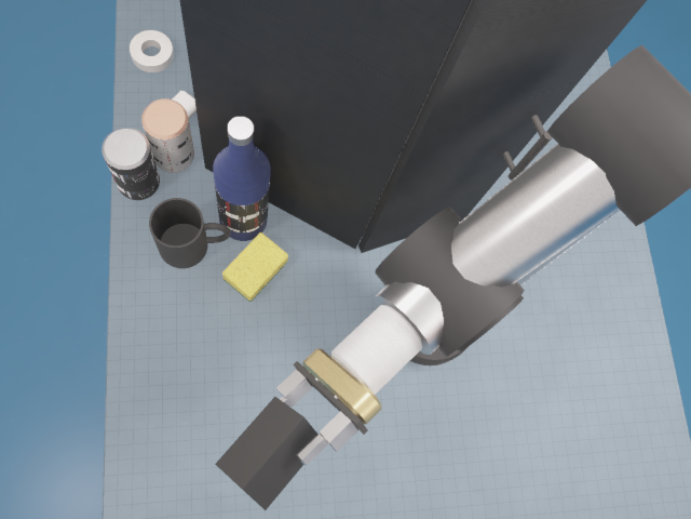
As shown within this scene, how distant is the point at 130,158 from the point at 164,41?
0.934ft

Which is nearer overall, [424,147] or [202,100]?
[424,147]

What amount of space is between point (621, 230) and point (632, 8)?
2.038ft

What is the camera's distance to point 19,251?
5.506ft

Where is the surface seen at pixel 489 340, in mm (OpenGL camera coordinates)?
(228, -127, -1082)

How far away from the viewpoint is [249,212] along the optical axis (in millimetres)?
965

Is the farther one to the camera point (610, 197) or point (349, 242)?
point (349, 242)

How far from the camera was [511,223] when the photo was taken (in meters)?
0.649

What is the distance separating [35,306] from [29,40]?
74.3 cm

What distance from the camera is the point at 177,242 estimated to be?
1.059 m

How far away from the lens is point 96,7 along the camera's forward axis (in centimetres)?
190.8

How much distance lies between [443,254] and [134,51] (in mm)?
715

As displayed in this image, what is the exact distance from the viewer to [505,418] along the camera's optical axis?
1048 millimetres

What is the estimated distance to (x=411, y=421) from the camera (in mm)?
1028

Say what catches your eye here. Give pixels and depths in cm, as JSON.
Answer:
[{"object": "bottle", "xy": [242, 183], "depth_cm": 88.5}, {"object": "mug", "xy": [181, 229], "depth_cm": 106.6}, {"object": "sponge", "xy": [255, 267], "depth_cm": 103.2}, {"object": "can", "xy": [131, 163], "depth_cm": 96.2}]

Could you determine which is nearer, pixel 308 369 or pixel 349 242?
pixel 308 369

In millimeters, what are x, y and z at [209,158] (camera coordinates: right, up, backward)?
(-210, 156, -1058)

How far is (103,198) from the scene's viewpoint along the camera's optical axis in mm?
1746
